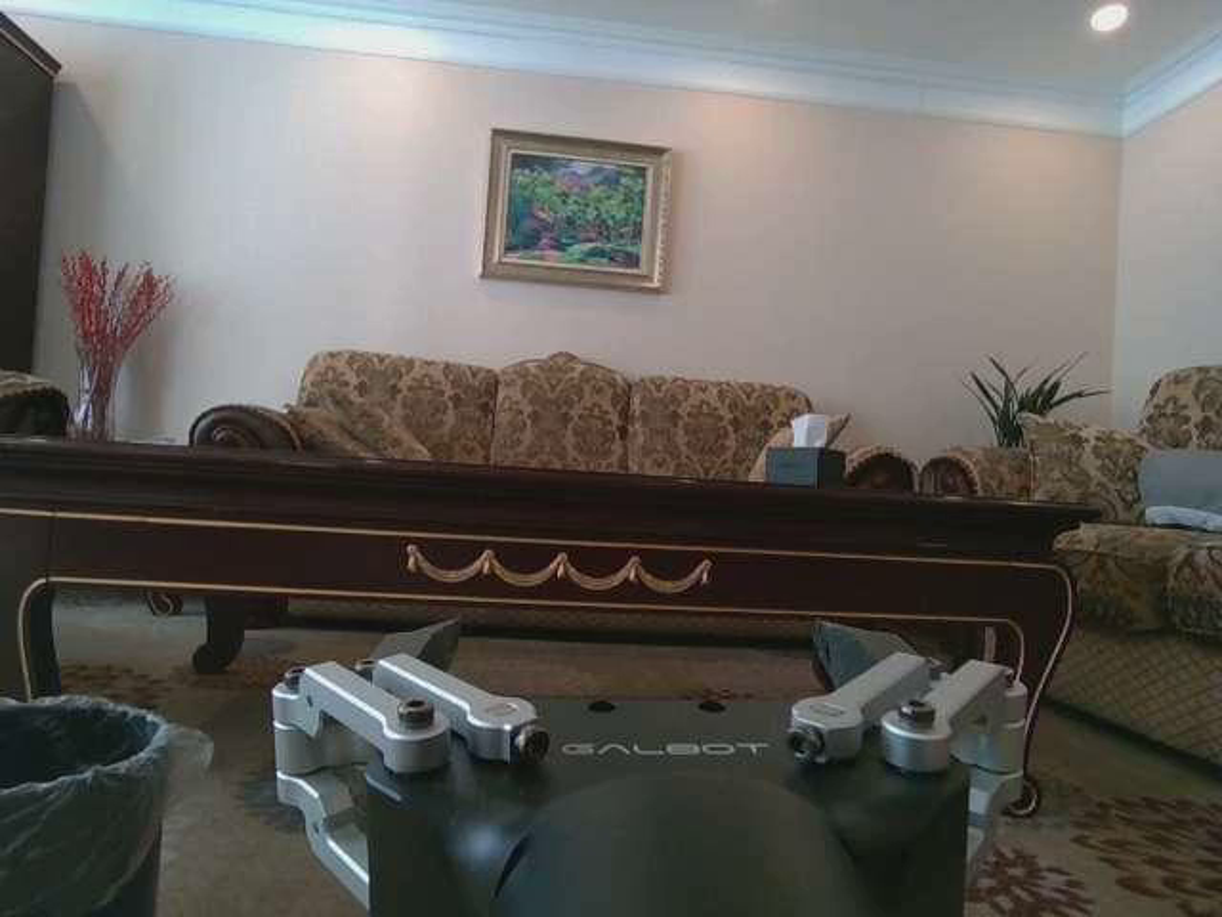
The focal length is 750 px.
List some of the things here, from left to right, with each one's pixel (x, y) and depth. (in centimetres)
- black trash can: [84, 784]; 52.5 cm
- glass vase: [92, 419]; 285.7 cm
- red branch bouquet: [109, 310]; 293.4 cm
- patterned cushion: [321, 430]; 235.4 cm
- patterned cushion: [447, 407]; 287.3 cm
- patterned cushion: [558, 409]; 292.6 cm
- brown floral sofa: [564, 411]; 292.7 cm
- framed painting: [573, 211]; 325.3 cm
- patterned cushion: [678, 426]; 293.6 cm
- tissue box: [814, 467]; 147.9 cm
- green potted plant: [1005, 396]; 319.5 cm
- patterned cushion: [1096, 467]; 198.1 cm
- patterned cushion: [1119, 574]; 152.4 cm
- patterned carpet: [1123, 826]; 116.7 cm
- brown floral sofa: [1144, 652]; 151.5 cm
- gray cushion: [1180, 478]; 178.9 cm

